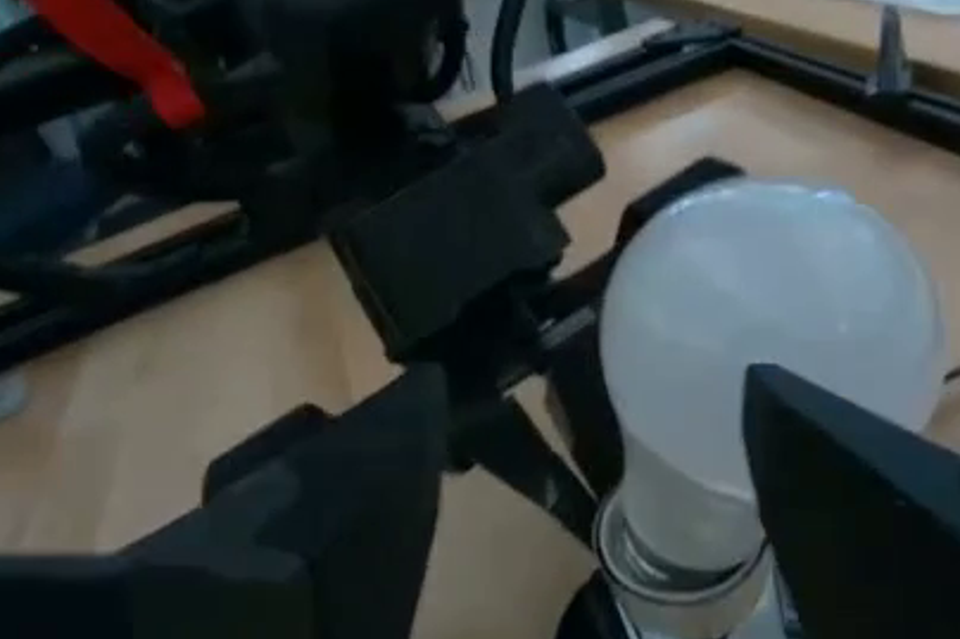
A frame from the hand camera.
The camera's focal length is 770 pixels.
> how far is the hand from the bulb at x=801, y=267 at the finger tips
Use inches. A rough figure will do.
2 in.
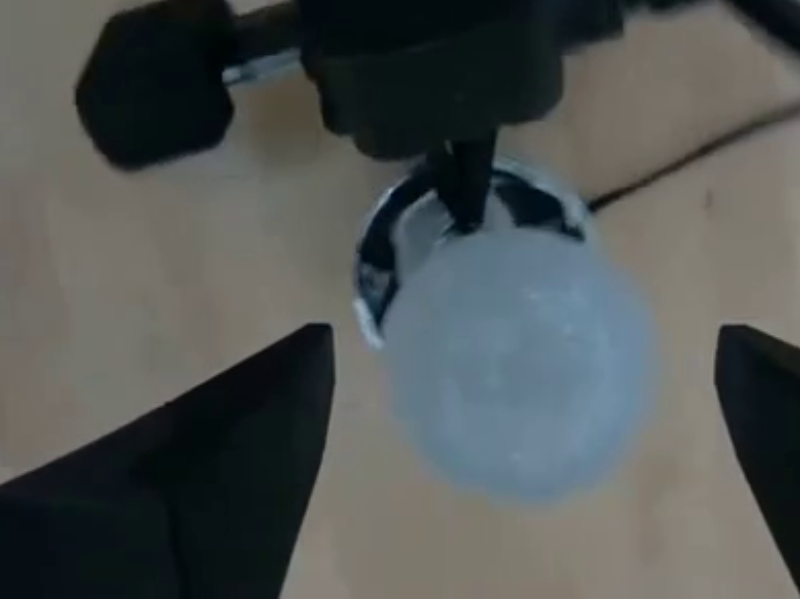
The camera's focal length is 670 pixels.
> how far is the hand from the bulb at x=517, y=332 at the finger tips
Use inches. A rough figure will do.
1 in.
